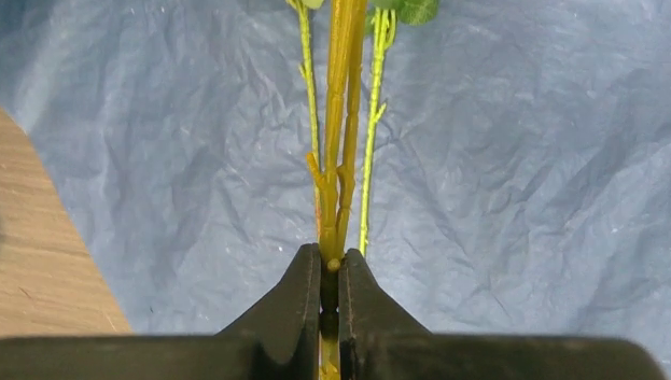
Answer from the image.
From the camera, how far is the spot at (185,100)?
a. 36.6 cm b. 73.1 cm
a
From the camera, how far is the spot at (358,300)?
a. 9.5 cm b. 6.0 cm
a
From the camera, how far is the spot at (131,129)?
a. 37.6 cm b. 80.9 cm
a
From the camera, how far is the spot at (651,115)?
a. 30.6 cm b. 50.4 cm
a
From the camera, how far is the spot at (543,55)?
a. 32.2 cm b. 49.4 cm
a
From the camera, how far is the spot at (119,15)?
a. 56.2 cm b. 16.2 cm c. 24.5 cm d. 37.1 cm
d
